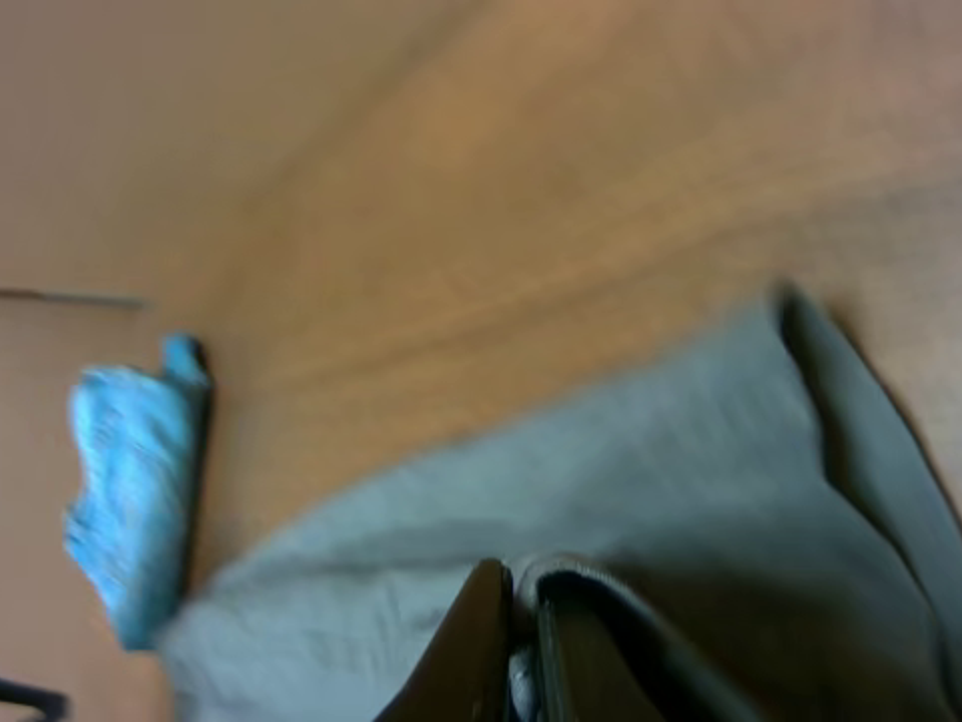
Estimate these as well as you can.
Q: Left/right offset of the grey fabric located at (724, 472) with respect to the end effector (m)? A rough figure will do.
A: 0.05 meters right
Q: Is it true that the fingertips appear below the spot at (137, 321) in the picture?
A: yes
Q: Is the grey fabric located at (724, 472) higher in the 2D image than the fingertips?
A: yes
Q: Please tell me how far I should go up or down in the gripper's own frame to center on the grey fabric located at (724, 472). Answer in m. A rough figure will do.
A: 0.03 meters down
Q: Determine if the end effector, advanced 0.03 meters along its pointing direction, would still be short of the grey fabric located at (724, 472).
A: yes
